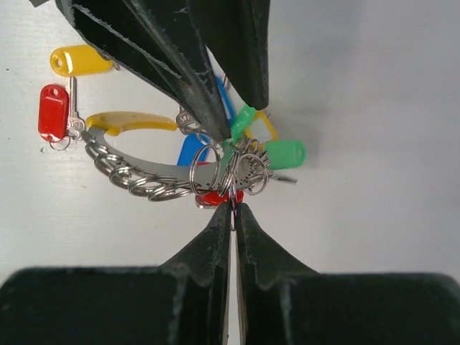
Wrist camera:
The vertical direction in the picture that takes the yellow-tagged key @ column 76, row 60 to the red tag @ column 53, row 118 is down.
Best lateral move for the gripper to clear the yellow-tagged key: right.
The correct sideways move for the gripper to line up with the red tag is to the left.
